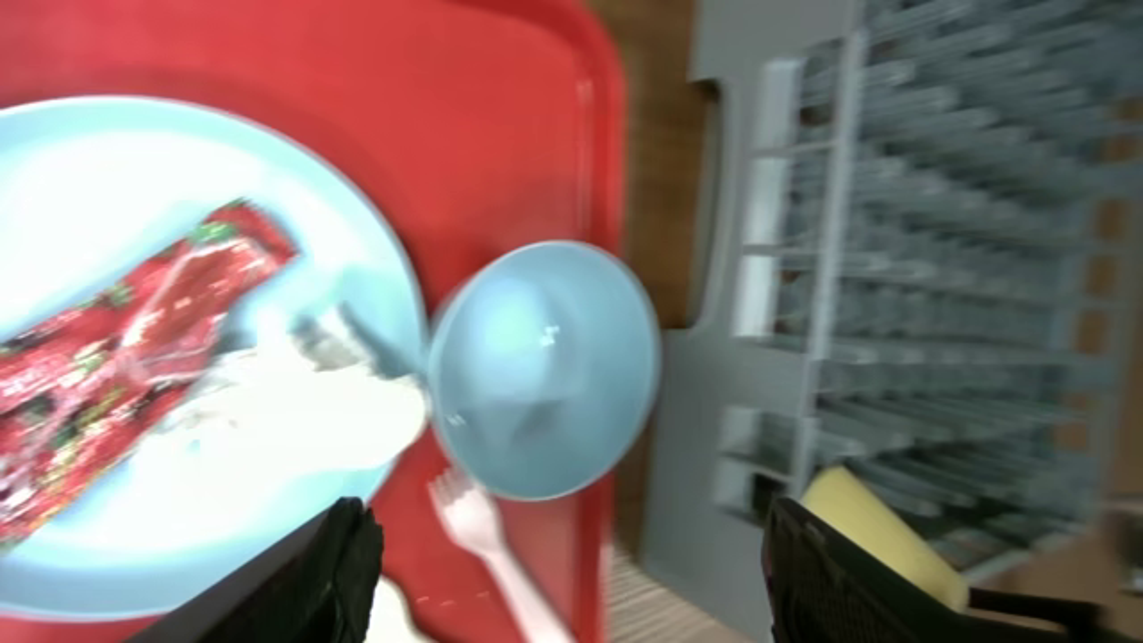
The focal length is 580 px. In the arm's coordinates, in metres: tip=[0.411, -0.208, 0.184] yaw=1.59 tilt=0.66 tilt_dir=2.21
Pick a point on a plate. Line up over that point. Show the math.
Plate: pixel (120, 163)
Going straight down, the gripper lands at: (367, 382)
Offset right in the image ≈ -0.074 m
Offset up in the image ≈ 0.078 m
Image right, in the arm's axes = (cos(yaw), sin(yaw)) = (cos(1.59), sin(1.59)) = (-0.019, 1.000)
Image up, in the arm's axes = (-sin(yaw), cos(yaw)) = (-1.000, -0.019)
Move = offset right × image right + offset up × image up = -0.074 × (-0.019, 1.000) + 0.078 × (-1.000, -0.019) = (-0.077, -0.075) m
Target = tip + move = (0.411, -0.208) + (-0.077, -0.075) = (0.334, -0.283) m
Length of the move = √((-0.077)² + (-0.075)²) = 0.107 m
Lined up already (within 0.02 m)? 0.107 ≥ 0.02, so no
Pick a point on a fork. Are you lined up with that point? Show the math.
Fork: pixel (461, 502)
Going straight down, the gripper lands at: (367, 382)
Offset right in the image ≈ 0.056 m
Offset up in the image ≈ -0.075 m
Image right, in the arm's axes = (cos(yaw), sin(yaw)) = (cos(1.59), sin(1.59)) = (-0.019, 1.000)
Image up, in the arm's axes = (-sin(yaw), cos(yaw)) = (-1.000, -0.019)
Move = offset right × image right + offset up × image up = 0.056 × (-0.019, 1.000) + (-0.075) × (-1.000, -0.019) = (0.074, 0.057) m
Target = tip + move = (0.411, -0.208) + (0.074, 0.057) = (0.485, -0.151) m
Length of the move = √(0.074² + 0.057²) = 0.093 m
Lined up (within 0.02 m)? 0.093 ≥ 0.02, so no
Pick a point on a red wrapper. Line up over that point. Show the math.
Red wrapper: pixel (100, 367)
Going straight down, the gripper lands at: (367, 382)
Offset right in the image ≈ -0.081 m
Offset up in the image ≈ 0.008 m
Image right, in the arm's axes = (cos(yaw), sin(yaw)) = (cos(1.59), sin(1.59)) = (-0.019, 1.000)
Image up, in the arm's axes = (-sin(yaw), cos(yaw)) = (-1.000, -0.019)
Move = offset right × image right + offset up × image up = -0.081 × (-0.019, 1.000) + 0.008 × (-1.000, -0.019) = (-0.006, -0.081) m
Target = tip + move = (0.411, -0.208) + (-0.006, -0.081) = (0.405, -0.289) m
Length of the move = √((-0.006)² + (-0.081)²) = 0.081 m
Lined up already (within 0.02 m)? 0.081 ≥ 0.02, so no
